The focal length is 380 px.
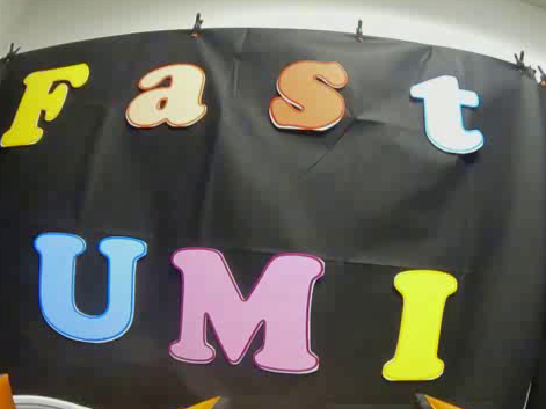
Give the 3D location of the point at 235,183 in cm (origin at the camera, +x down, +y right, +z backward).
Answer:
(-7.9, -12.3, -121.7)

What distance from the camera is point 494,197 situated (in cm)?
120.5

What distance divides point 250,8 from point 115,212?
1.49 meters

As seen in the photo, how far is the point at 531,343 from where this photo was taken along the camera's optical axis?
99.8 cm

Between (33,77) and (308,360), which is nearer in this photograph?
(308,360)

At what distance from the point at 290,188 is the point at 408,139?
1.580 feet

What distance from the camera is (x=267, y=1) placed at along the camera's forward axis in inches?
73.59

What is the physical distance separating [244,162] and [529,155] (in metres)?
1.11

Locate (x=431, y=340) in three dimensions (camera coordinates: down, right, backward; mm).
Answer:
(498, 515, -1055)

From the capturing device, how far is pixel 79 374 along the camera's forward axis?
105.8cm

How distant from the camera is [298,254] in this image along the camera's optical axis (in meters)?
1.15

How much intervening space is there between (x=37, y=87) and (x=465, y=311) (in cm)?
209.3

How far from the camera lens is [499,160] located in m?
1.25

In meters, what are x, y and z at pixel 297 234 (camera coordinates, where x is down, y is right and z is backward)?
(0.108, 0.077, -1.172)

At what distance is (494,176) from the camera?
4.044 feet

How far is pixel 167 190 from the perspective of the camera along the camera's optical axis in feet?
4.11

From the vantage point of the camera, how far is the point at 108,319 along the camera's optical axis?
111.6 cm

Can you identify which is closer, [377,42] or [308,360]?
[308,360]

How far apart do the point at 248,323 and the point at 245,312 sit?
42 mm

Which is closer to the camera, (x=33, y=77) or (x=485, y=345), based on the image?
(x=485, y=345)

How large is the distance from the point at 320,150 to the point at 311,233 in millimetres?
339
